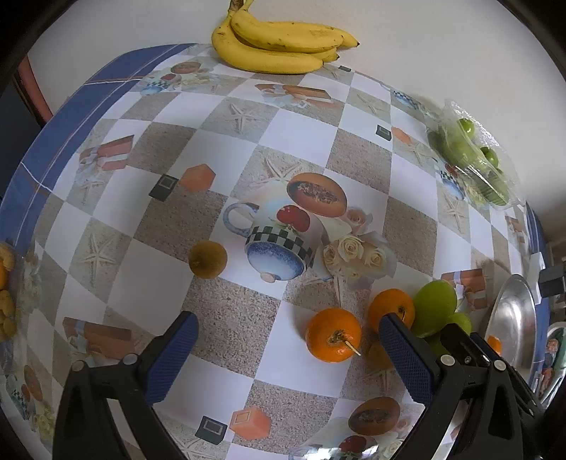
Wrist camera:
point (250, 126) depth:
192 mm
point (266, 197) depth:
173 mm
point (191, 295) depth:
146 mm
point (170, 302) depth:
142 mm
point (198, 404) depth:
121 mm
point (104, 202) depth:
152 mm
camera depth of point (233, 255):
158 mm
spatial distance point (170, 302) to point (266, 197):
112 mm
